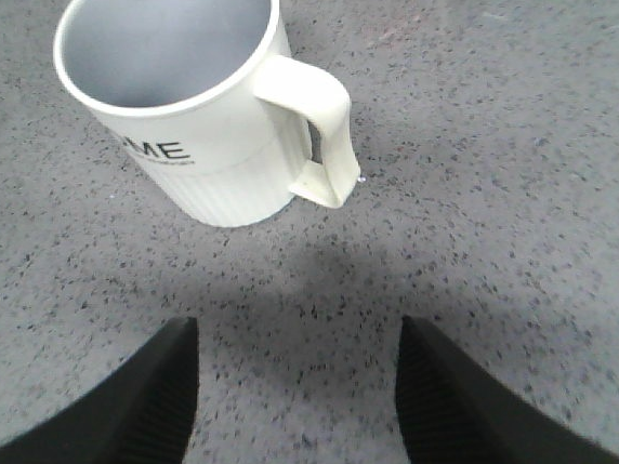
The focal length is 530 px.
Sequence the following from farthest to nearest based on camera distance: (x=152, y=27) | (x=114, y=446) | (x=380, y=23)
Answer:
(x=380, y=23)
(x=152, y=27)
(x=114, y=446)

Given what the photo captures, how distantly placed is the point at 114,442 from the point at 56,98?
0.944ft

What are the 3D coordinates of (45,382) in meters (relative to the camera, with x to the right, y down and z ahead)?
(-0.119, 0.068, 0.240)

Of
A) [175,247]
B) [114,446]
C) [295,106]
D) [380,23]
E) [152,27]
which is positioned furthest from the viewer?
[380,23]

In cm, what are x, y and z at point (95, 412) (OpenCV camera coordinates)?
(-3.2, 2.7, 8.0)

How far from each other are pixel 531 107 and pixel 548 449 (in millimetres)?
227

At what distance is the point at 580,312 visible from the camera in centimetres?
21.7

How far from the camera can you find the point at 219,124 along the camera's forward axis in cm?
18.0

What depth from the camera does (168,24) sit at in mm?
216

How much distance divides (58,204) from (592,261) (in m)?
0.26

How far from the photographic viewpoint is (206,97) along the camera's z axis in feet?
0.55

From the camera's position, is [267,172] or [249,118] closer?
[249,118]

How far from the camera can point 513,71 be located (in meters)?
0.27

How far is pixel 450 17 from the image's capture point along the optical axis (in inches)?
11.38

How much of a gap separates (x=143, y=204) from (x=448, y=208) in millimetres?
150

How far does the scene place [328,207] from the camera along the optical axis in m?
0.24

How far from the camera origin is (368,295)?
0.762 feet

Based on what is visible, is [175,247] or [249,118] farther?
[175,247]

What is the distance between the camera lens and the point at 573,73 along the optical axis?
26.3 centimetres

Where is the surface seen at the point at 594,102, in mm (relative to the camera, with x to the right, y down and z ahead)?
(133, -61, 255)

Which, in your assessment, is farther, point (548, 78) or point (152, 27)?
point (548, 78)

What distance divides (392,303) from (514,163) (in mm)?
87

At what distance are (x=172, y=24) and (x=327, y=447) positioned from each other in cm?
18.0
